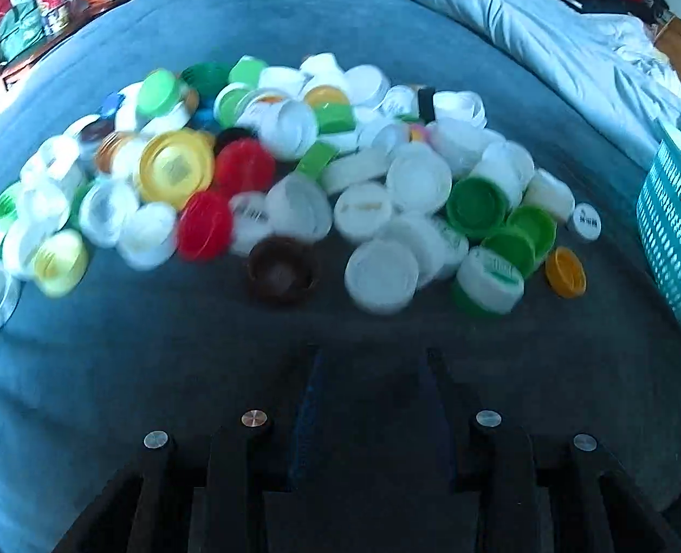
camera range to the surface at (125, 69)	23.7 cm.
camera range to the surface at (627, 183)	29.9 cm.
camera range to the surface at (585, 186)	25.4 cm.
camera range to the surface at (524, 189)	15.7 cm.
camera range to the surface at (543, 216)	15.4 cm.
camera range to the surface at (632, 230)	23.5 cm.
